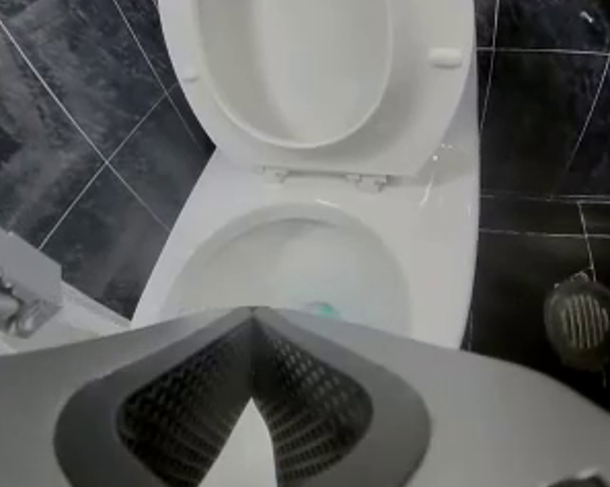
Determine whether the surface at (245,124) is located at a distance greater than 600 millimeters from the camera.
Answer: no
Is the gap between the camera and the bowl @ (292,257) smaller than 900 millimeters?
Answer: yes
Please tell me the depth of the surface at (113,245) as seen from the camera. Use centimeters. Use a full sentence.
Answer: Measured from the camera, the surface at (113,245) is 59.1 centimeters away.
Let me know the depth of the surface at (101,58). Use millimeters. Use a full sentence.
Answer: Along the camera's viewing axis, the surface at (101,58) is 430 millimeters out.
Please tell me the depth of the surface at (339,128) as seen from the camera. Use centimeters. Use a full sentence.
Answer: The range from the camera to the surface at (339,128) is 35.1 centimeters.
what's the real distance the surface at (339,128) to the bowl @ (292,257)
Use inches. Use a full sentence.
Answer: The Euclidean distance from the surface at (339,128) to the bowl @ (292,257) measures 9.7 inches.
